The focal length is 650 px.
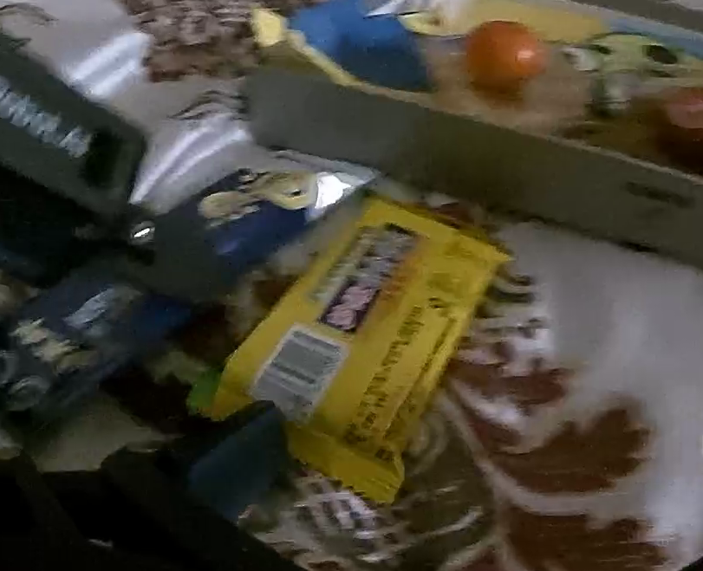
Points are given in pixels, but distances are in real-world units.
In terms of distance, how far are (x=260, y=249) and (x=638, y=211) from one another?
132 millimetres

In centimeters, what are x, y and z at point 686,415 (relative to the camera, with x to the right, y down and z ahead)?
(10.0, 4.1, 17.5)

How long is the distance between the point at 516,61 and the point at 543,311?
0.119 meters

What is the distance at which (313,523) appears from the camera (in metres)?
0.145

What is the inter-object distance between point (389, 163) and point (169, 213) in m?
0.091

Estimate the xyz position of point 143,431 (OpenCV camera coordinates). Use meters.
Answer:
(-0.056, 0.038, 0.162)

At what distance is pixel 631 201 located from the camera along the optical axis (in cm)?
21.2

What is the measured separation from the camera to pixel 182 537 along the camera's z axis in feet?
0.230

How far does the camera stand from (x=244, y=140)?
10.52 inches

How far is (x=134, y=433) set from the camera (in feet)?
0.527

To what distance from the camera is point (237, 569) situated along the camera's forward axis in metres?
0.065

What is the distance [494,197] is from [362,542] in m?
0.144

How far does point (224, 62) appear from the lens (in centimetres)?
30.8

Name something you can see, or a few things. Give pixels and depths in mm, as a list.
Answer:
- yellow packet (366, 335): 184 mm
- tray (575, 187): 220 mm
- blue packet (81, 326): 158 mm

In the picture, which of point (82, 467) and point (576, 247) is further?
point (576, 247)

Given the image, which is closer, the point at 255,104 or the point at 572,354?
the point at 572,354

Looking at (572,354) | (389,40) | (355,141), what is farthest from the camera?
(389,40)

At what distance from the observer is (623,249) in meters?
0.228
